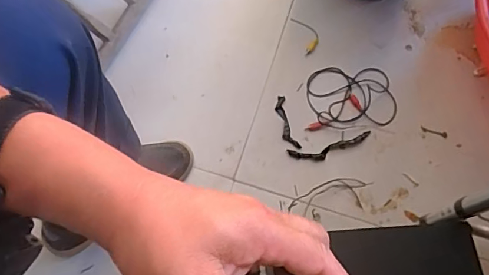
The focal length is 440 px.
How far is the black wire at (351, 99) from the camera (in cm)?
83.0
